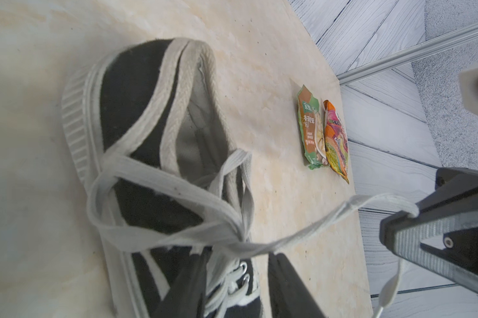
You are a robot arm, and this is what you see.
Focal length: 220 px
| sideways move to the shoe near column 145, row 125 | Left by 0.039 metres |
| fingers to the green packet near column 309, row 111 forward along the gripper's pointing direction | 0.330 metres |
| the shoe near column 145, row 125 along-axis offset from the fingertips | 0.027 metres |
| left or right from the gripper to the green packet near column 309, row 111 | Right |
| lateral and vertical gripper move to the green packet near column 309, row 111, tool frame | Right by 0.149 metres, down by 0.062 metres |
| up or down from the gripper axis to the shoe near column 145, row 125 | Up |
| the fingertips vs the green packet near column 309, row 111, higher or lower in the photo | Lower |
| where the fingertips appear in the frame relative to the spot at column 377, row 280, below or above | Above |
